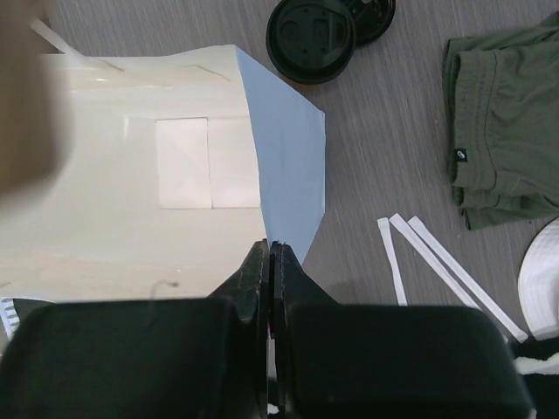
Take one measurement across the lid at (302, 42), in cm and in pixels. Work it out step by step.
Physical size ≈ 8.6 cm
Edges: (266, 42), (355, 42)
Apparent size = 355 - 266 = 89 px
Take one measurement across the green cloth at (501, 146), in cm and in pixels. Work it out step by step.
Physical size ≈ 23.9 cm
Edges: (501, 31), (501, 223)
Apparent size = 223 - 31 = 192 px
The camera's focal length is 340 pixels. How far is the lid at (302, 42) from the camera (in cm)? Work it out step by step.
Depth = focal length × physical size / apparent size = 340 × 8.6 / 89 = 32.9 cm
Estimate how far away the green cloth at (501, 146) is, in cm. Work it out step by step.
Depth = focal length × physical size / apparent size = 340 × 23.9 / 192 = 42.3 cm
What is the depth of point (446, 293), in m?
0.46
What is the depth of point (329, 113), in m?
0.43
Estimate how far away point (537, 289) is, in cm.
46.1
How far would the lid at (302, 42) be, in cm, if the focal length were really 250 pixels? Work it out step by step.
Depth = focal length × physical size / apparent size = 250 × 8.6 / 89 = 24.2 cm
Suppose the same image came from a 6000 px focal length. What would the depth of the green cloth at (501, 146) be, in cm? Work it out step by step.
Depth = focal length × physical size / apparent size = 6000 × 23.9 / 192 = 746.9 cm
